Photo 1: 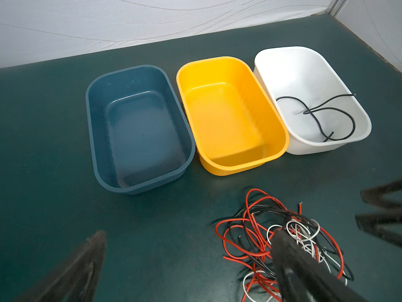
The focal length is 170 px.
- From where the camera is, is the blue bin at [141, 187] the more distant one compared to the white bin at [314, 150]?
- no
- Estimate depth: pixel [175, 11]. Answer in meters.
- 0.449 m
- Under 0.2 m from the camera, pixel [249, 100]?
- no
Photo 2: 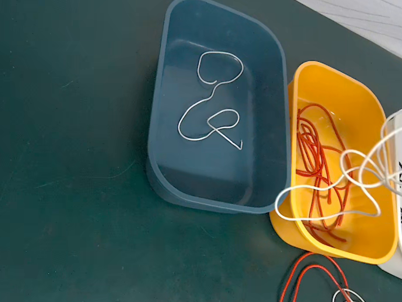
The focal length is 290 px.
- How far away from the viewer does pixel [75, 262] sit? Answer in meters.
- 0.275 m
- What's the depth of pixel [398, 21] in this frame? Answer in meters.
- 0.576 m
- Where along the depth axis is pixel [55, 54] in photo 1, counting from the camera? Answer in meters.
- 0.404 m
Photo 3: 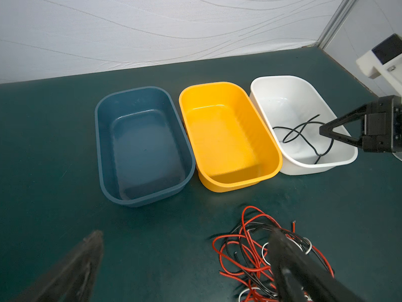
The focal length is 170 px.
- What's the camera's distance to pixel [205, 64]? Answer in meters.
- 0.557 m
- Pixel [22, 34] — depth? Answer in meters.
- 0.337 m
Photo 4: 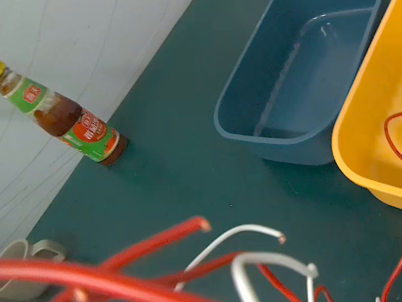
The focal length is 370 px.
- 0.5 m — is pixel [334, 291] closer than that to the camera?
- yes
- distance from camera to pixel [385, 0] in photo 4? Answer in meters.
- 0.360 m
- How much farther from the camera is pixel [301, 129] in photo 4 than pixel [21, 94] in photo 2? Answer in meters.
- 0.109 m
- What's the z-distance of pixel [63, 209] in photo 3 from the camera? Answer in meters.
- 0.290 m
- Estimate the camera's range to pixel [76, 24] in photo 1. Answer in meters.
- 0.377 m
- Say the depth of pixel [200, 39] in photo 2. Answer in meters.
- 0.411 m
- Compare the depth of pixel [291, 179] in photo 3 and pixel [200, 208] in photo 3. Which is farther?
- pixel [291, 179] in photo 3
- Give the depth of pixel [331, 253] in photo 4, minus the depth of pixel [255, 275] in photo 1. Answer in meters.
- 0.062 m
